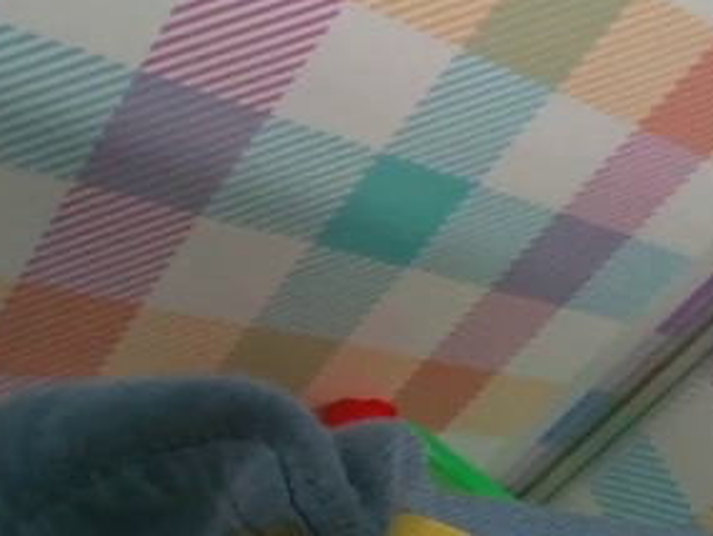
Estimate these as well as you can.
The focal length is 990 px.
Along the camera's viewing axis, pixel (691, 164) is 75.2 centimeters out.
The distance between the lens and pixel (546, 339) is 86.7 centimeters.
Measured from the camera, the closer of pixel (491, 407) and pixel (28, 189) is pixel (28, 189).
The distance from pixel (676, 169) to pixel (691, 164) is 1.4 centimeters.
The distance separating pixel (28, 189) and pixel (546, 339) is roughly 47.5 centimeters.
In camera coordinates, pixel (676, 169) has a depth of 74.9 centimeters.
